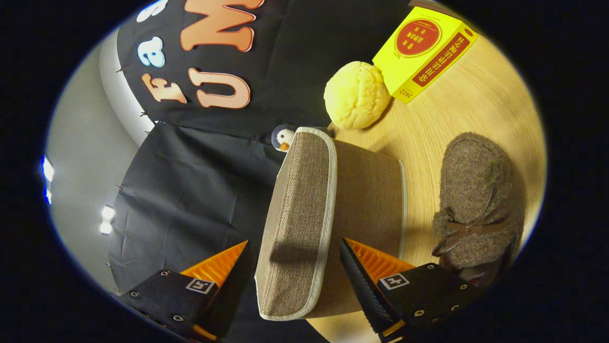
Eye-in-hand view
dist the yellow bun-shaped toy seen at (x=358, y=94) to the storage box seen at (x=368, y=201)? Answer in a sentence.
The vector from the yellow bun-shaped toy seen at (x=358, y=94) to the storage box seen at (x=368, y=201) has a length of 0.208 metres.
Between the small penguin toy seen at (x=283, y=137) and the point at (x=166, y=127), what's the distance? Answer in a sentence.
The real-world distance between the small penguin toy seen at (x=283, y=137) and the point at (x=166, y=127) is approximately 1.185 metres.
Could you tell me how far apart the point at (x=430, y=241) and the point at (x=186, y=245) really are? Answer in a sentence.
The actual distance between the point at (x=430, y=241) and the point at (x=186, y=245) is close to 1.129 metres.
Less than 0.4 metres between the lens and the yellow bun-shaped toy seen at (x=358, y=94)? Write 1 for yes and 0 for no.
1
